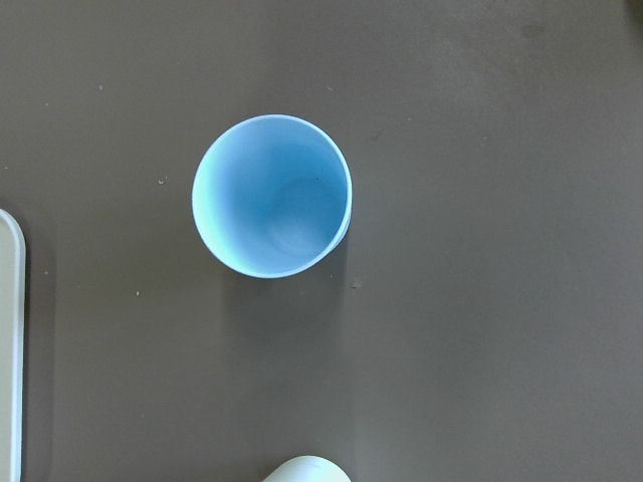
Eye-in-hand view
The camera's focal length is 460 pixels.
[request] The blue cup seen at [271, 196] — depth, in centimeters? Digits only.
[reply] 29.6
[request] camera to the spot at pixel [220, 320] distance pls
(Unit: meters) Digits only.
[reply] 0.304
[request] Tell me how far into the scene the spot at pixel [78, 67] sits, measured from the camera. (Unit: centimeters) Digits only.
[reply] 33.4
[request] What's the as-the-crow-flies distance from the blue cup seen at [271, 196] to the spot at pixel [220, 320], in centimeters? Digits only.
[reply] 8.8
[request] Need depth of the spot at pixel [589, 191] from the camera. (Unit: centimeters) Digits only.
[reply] 26.9
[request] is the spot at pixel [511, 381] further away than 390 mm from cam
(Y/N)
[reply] N
